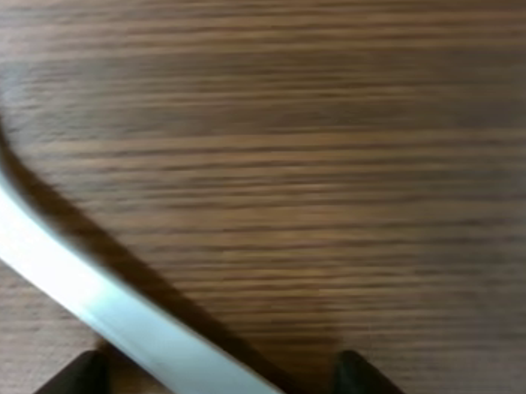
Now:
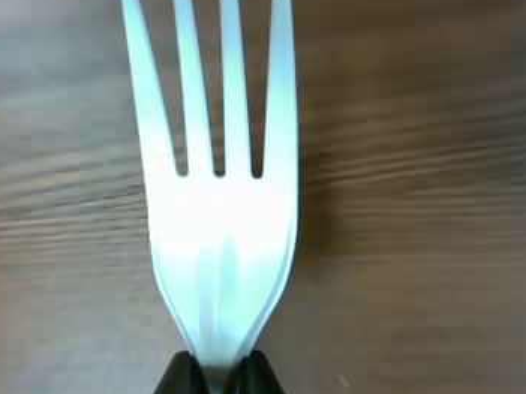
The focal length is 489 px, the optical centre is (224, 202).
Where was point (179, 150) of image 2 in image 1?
out of view
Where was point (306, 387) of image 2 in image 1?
out of view
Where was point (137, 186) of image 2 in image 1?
out of view
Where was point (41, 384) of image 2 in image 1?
out of view
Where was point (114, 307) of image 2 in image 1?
out of view
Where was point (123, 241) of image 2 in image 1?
out of view
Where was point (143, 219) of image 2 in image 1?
out of view
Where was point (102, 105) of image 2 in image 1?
out of view
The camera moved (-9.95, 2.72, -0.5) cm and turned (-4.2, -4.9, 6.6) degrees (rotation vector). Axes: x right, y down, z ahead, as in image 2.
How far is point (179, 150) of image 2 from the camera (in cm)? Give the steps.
Match in image 1: out of view, so can't triangulate
Depth ≈ 11.1 cm
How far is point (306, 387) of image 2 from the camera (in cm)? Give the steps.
Match in image 1: out of view, so can't triangulate
Depth ≈ 12.7 cm
